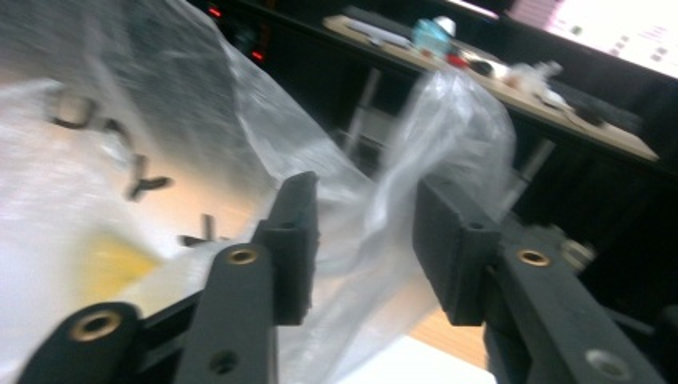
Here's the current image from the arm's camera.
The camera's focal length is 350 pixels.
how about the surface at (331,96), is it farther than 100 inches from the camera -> Nope
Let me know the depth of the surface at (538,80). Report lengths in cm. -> 103.1 centimeters
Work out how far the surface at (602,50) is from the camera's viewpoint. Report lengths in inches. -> 43.6 inches
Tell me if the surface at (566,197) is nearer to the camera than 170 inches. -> Yep
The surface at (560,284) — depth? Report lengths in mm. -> 62 millimeters
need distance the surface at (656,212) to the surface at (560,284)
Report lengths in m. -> 1.155 meters
